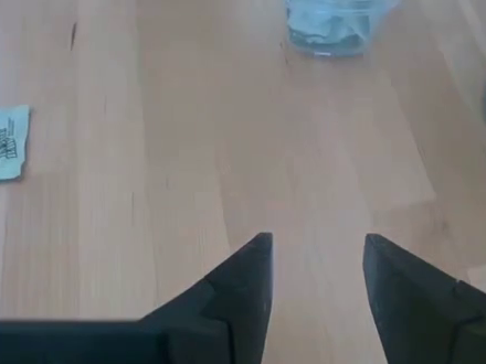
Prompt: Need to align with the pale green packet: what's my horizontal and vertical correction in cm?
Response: left: 20.9 and up: 0.4

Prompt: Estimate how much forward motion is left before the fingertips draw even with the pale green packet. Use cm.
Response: 15.2

